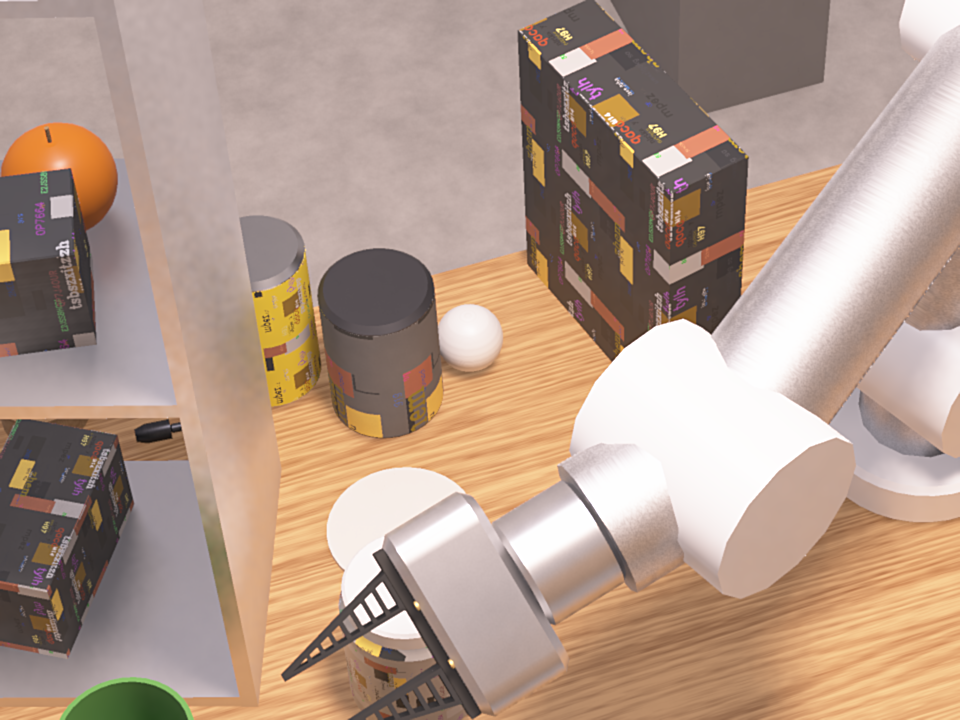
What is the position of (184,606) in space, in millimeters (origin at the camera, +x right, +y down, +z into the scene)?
(-182, 152, 1528)

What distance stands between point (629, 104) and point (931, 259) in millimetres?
269

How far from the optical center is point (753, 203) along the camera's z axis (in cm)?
174.3

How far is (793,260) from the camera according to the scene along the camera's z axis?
1.288 metres

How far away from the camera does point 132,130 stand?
44.30 inches

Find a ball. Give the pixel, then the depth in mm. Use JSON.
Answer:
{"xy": [470, 337], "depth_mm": 1621}

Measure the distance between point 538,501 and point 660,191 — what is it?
28.1 centimetres

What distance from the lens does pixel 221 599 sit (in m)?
1.405

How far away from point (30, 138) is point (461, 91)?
178.6 centimetres

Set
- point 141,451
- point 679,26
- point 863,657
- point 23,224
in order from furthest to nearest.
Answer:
point 679,26
point 141,451
point 863,657
point 23,224

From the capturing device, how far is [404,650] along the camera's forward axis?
55.37 inches

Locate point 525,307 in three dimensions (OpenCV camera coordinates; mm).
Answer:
(31, -36, 1689)

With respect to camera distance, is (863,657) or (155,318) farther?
(863,657)

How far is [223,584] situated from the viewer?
139.4cm

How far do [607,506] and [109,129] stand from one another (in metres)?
1.941

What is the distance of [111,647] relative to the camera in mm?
1510

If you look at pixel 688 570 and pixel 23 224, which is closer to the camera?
pixel 23 224

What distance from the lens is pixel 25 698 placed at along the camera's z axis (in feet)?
4.889
